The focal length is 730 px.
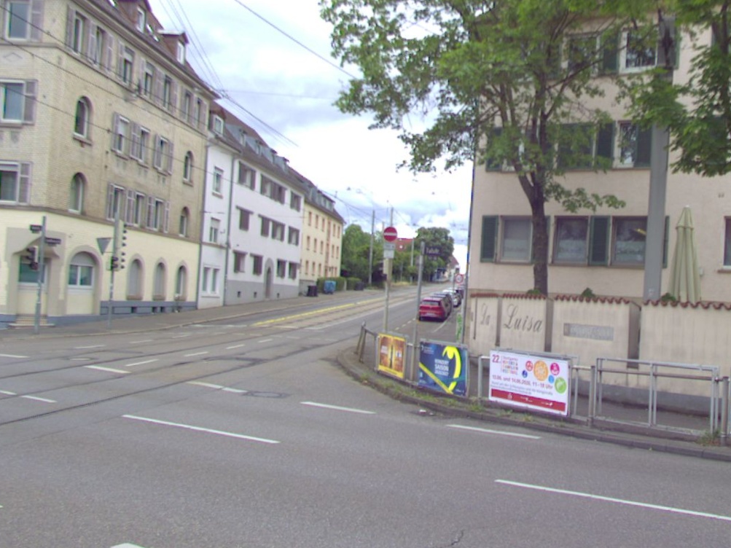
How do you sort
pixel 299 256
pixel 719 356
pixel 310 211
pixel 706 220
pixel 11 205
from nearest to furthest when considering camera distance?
pixel 719 356 < pixel 706 220 < pixel 11 205 < pixel 299 256 < pixel 310 211

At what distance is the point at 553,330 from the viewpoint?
50.0 feet

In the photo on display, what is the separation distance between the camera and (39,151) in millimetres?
30232

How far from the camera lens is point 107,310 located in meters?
34.7

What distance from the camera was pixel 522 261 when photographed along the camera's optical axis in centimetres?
2333

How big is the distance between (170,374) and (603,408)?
9.13m

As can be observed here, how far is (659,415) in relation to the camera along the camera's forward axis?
38.5ft

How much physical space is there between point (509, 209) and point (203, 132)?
25494 mm

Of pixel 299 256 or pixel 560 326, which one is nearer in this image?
pixel 560 326

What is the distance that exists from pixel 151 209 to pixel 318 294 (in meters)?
38.1

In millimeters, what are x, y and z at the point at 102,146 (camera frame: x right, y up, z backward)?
(-11187, 5379, -33598)

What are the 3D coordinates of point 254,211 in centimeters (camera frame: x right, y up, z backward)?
(-759, 427, -5317)

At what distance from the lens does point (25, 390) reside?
13072mm

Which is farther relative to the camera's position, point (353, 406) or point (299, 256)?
point (299, 256)

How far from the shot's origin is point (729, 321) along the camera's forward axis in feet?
36.4

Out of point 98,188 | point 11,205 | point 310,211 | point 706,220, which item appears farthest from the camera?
point 310,211

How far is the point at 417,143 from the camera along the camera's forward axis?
20867 millimetres

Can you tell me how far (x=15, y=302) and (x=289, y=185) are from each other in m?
32.8

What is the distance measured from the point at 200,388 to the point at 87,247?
2078 centimetres

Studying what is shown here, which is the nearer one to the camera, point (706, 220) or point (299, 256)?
point (706, 220)

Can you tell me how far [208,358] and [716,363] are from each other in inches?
532

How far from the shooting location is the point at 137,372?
16.6 meters

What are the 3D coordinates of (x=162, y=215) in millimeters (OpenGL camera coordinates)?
(-10335, 2939, -39966)
